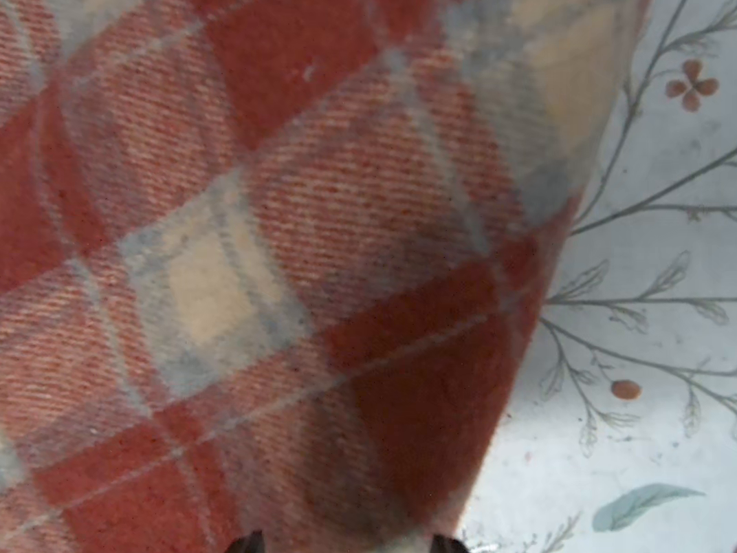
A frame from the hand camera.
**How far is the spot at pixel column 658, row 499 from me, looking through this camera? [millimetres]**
141 mm.

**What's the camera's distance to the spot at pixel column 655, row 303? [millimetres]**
139 mm.

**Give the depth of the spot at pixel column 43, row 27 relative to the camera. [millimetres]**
126 mm.

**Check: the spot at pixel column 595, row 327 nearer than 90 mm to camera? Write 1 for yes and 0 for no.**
0

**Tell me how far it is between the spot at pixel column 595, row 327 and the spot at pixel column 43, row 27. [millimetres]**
174 mm.

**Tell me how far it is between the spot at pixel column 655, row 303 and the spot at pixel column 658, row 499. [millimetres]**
57 mm.

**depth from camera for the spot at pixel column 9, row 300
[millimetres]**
127 mm.

